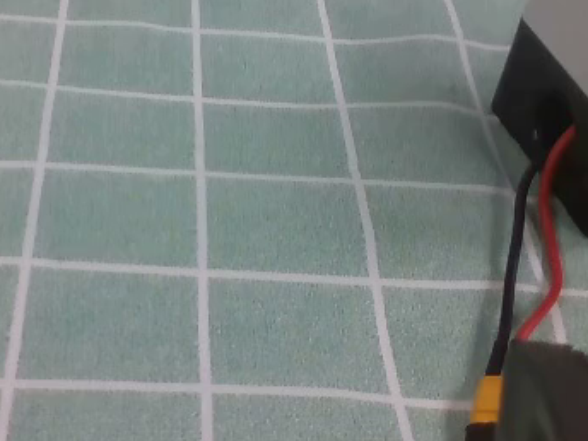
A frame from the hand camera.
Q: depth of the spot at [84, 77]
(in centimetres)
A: 34.4 centimetres
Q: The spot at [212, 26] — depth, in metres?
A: 0.376 metres
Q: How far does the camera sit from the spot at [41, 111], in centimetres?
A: 32.8 centimetres
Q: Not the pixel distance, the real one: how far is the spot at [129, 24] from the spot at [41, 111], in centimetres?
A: 5.9 centimetres
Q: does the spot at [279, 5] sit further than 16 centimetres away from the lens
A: yep
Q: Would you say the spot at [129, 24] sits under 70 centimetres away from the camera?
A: yep
